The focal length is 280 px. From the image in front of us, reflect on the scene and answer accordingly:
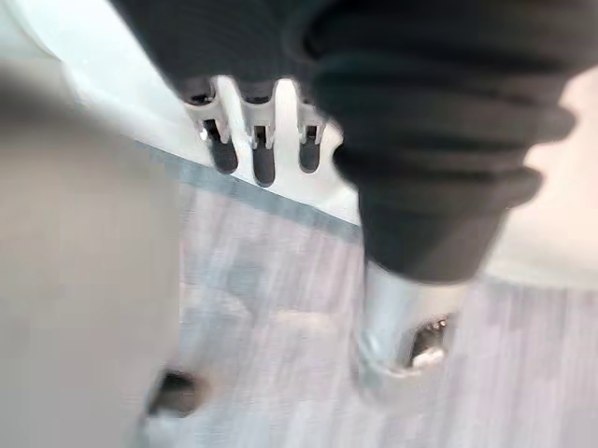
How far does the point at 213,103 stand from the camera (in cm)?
12.2

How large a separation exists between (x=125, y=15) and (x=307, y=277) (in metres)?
0.566

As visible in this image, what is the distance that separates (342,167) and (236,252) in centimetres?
51.8

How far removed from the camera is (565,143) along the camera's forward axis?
0.280 metres

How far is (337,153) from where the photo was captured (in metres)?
0.063

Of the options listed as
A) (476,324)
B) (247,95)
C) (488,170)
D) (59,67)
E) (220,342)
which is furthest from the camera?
(476,324)

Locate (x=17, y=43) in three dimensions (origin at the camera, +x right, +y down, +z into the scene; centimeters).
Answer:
(-23.8, -15.4, 22.7)

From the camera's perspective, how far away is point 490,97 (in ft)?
0.149

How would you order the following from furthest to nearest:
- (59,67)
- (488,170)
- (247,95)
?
(59,67)
(247,95)
(488,170)

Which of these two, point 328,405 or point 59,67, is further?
point 328,405

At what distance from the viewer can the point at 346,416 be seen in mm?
612

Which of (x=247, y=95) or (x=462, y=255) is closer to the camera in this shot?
(x=462, y=255)

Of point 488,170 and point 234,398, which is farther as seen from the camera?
point 234,398

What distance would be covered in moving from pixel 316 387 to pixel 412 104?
25.46 inches

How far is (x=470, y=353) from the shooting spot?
2.524ft

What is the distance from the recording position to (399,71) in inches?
1.85

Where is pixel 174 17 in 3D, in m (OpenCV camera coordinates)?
(-0.025, -0.041, 0.054)

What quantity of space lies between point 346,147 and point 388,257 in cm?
2.6

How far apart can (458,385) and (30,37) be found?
0.988 metres

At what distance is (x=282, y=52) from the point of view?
57mm

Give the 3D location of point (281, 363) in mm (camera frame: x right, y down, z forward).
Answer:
(-50, 268, 571)

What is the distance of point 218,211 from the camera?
552mm
